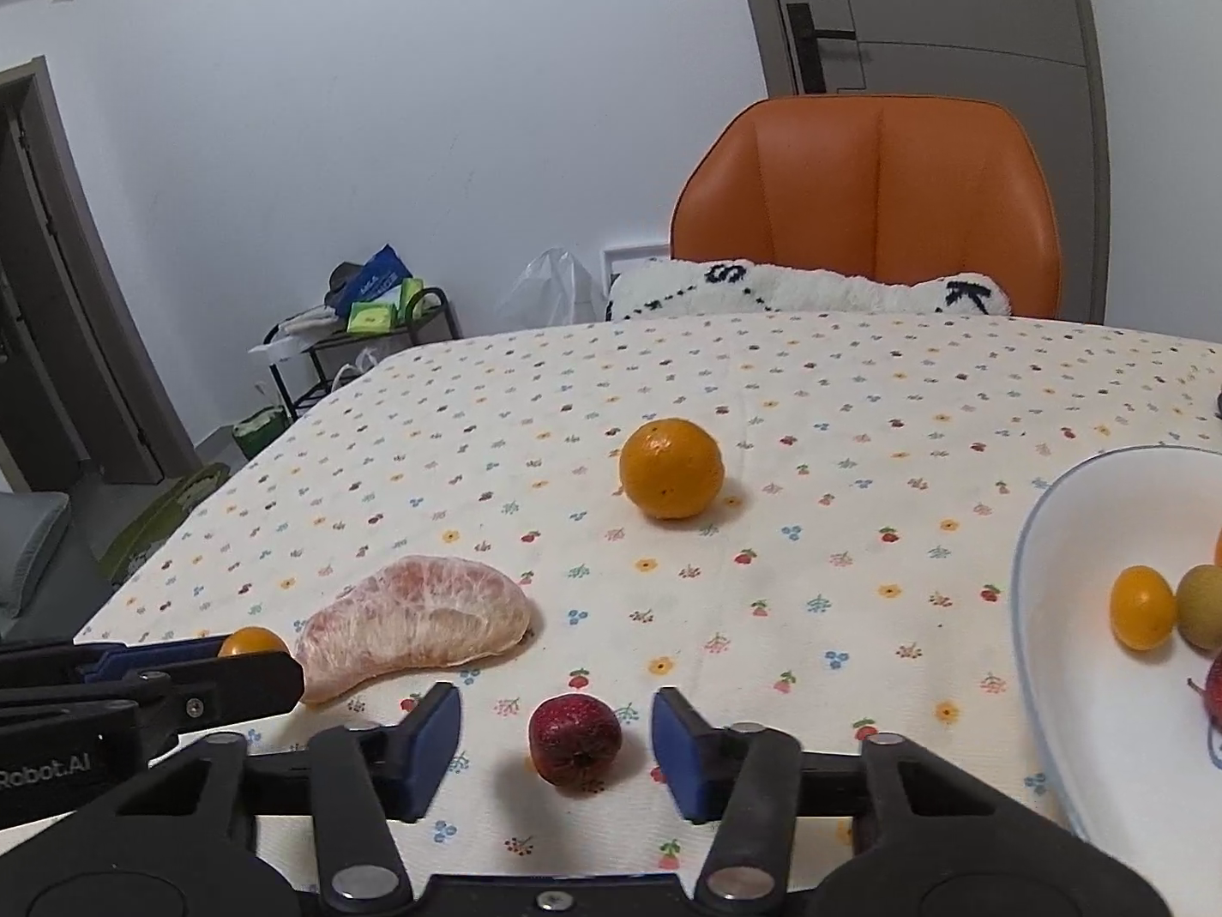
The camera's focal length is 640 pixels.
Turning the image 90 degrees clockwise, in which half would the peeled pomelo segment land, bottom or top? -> Top.
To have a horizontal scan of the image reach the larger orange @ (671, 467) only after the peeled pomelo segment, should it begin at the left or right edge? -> Left.
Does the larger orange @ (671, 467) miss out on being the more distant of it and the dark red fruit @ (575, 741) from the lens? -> No.
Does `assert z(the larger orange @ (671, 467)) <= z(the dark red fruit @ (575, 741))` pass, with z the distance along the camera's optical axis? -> No.
